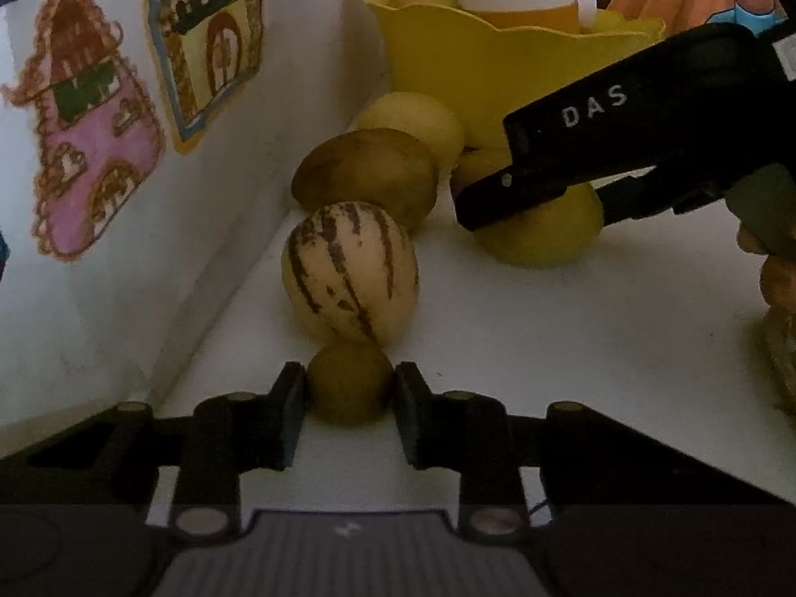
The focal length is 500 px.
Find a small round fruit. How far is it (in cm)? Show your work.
Pixel: (350, 389)
Edges: (347, 427), (351, 342)
Size in pixels = sqrt((351 - 347)**2 + (427 - 342)**2) = 85 px
Real size ~ 2.7 cm
Distance = focal length * real size / size in pixels = 500 * 2.7 / 85 = 15.9 cm
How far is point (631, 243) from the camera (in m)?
0.241
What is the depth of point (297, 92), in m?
0.239
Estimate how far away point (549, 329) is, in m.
0.193
